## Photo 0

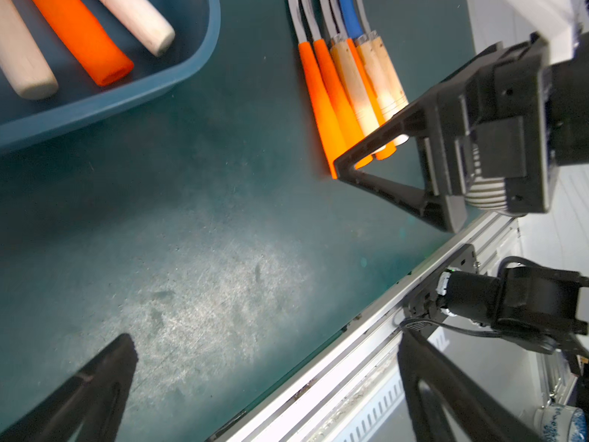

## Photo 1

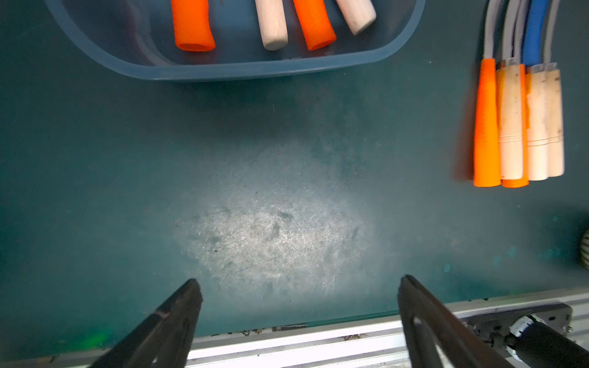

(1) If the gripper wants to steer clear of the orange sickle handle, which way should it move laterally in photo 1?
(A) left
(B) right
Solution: A
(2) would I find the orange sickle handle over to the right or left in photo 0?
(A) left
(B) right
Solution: A
